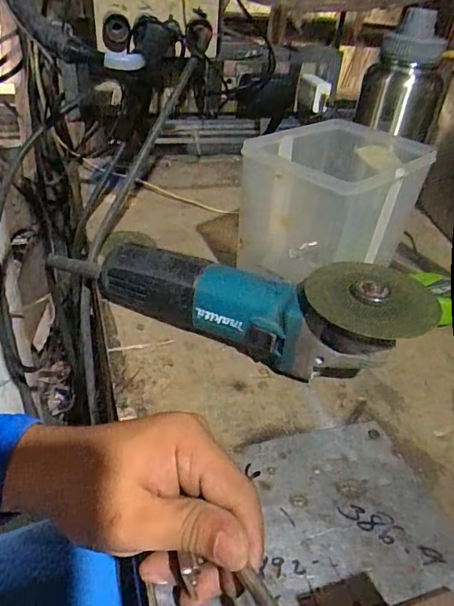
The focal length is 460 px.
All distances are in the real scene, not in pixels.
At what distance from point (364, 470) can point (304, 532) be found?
0.224 ft

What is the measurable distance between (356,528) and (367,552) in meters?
0.015

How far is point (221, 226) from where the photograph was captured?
609 millimetres

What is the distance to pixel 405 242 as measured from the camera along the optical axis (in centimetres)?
56.7

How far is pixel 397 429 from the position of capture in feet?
1.186

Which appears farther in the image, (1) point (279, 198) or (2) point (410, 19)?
(2) point (410, 19)

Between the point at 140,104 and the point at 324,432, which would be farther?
the point at 140,104

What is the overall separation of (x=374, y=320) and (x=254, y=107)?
514mm

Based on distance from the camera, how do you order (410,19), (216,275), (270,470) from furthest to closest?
(410,19) → (216,275) → (270,470)

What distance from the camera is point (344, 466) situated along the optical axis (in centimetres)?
32.7

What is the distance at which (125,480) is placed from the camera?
0.226 metres

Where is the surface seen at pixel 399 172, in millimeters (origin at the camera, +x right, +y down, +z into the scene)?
(150, -113, 398)

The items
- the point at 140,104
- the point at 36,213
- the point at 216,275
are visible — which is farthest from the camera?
the point at 36,213

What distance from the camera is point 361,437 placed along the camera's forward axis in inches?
13.76

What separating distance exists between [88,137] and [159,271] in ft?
1.292

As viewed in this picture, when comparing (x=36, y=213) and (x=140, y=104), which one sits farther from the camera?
(x=36, y=213)

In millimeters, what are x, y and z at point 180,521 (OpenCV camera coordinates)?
(-23, 108, 227)

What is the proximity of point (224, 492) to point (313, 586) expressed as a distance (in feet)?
0.294

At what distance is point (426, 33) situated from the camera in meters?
0.499

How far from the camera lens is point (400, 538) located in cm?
28.6

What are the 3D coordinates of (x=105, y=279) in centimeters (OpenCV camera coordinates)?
(-11.6, -2.2, 43.8)

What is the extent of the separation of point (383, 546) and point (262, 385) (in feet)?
0.488

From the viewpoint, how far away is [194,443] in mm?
238
